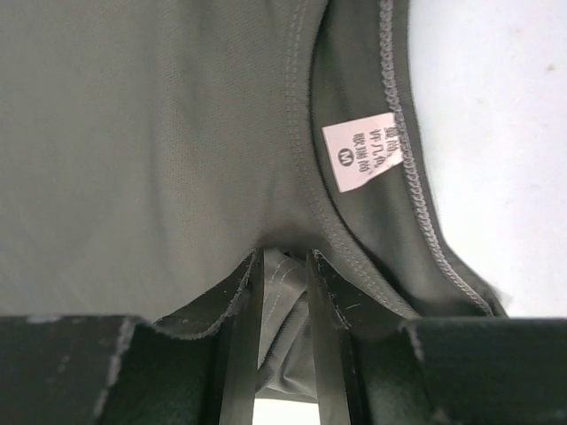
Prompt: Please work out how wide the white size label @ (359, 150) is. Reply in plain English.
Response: I'd estimate 3.0 cm.

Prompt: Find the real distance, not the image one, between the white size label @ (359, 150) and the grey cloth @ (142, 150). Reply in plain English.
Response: roughly 12.8 cm

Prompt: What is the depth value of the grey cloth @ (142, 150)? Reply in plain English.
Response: It's 19.9 cm away.

